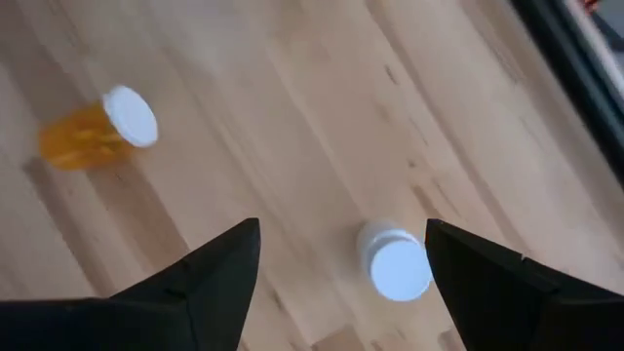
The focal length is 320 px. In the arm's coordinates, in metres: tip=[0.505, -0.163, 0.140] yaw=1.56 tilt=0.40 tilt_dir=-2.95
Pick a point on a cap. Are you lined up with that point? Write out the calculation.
Cap: at (127, 107)
Going straight down, the gripper lands at: (344, 206)
Error right in the picture ≈ -0.155 m
Error up in the picture ≈ 0.071 m
Picture right, in the arm's axes = (cos(yaw), sin(yaw)) = (cos(1.56), sin(1.56)) = (0.011, 1.000)
Picture up, in the arm's axes = (-sin(yaw), cos(yaw)) = (-1.000, 0.011)
Move = error right × picture right + error up × picture up = -0.155 × (0.011, 1.000) + 0.071 × (-1.000, 0.011) = (-0.073, -0.154) m
New position = tip + move = (0.505, -0.163) + (-0.073, -0.154) = (0.432, -0.317) m
Length of the move = √((-0.073)² + (-0.154)²) = 0.170 m
Lined up (within 0.02 m)? 0.170 ≥ 0.02, so no
